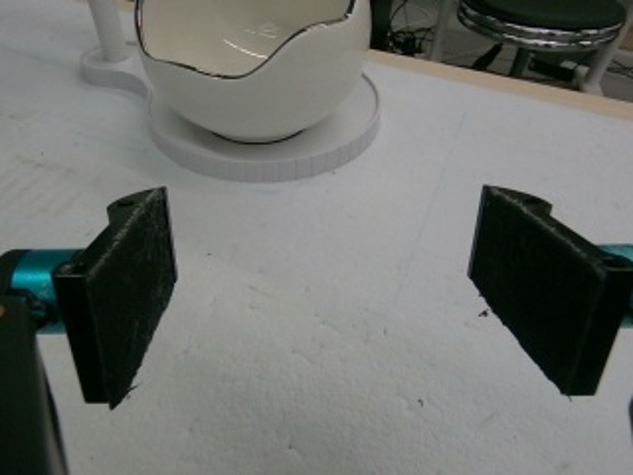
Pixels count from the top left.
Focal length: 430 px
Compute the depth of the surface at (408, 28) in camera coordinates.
Its depth is about 1995 millimeters.
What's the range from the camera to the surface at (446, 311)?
It's roughly 201 millimeters from the lens.
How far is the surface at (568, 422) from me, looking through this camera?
Around 168 millimeters.
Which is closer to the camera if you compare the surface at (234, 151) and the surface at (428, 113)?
That's the surface at (234, 151).
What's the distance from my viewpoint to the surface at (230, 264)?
It's roughly 214 millimeters from the lens.
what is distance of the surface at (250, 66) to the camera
It's 290 millimeters away.
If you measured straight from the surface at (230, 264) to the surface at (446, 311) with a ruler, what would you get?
Straight line: 105 millimeters.
